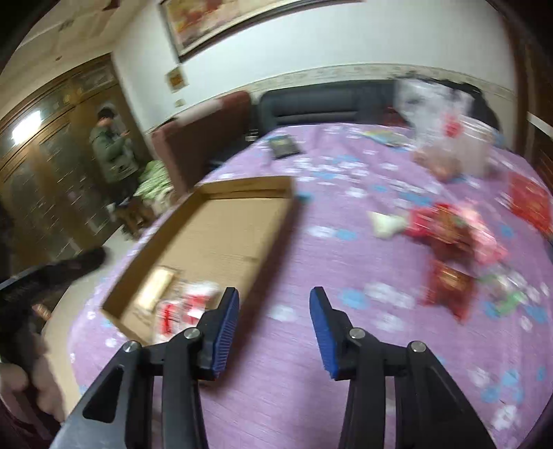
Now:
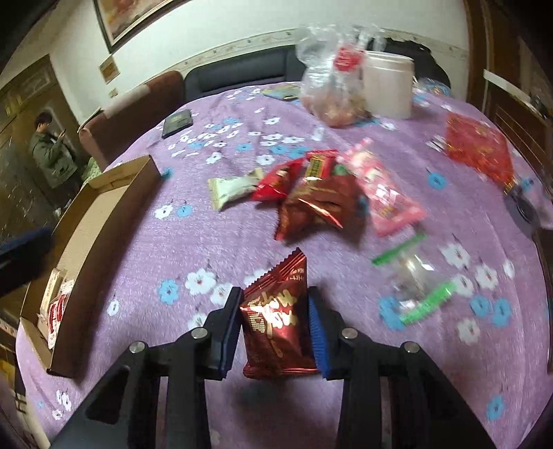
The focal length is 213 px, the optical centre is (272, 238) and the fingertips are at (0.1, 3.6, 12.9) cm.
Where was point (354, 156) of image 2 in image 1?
[467, 212]
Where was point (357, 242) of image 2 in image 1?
[471, 269]
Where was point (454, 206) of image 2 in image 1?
[517, 249]
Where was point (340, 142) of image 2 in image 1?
[451, 197]
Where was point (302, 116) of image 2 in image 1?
[414, 167]
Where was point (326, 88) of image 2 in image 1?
[437, 149]
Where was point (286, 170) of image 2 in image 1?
[430, 217]
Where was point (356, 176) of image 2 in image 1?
[472, 227]
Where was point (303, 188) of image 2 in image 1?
[450, 233]
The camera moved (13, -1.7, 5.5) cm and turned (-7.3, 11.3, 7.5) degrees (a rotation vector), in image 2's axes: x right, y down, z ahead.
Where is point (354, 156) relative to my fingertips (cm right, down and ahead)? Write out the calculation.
Same point in image 1: (467, 212)
Lens distortion: too large to triangulate
Estimated depth ~ 17.2 cm
Right of the camera ~ 7.3 cm
Down from the camera ~ -7.4 cm
From the fingertips = (right, down, depth) - fingertips = (7.3, -7.4, 17.2) - (0.1, 3.6, 12.9) = (7.2, -11.0, 4.3) cm
Between the fingers? no
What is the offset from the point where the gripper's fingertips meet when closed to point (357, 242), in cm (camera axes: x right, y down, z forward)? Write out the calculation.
Same point in image 1: (471, 269)
Lens distortion: too large to triangulate
Estimated depth ~ 14.7 cm
Right of the camera ~ 6.2 cm
Down from the camera ~ 0.3 cm
From the fingertips = (right, down, depth) - fingertips = (6.2, 0.3, 14.7) - (0.1, 3.6, 12.9) = (6.1, -3.3, 1.8) cm
Between the fingers? no
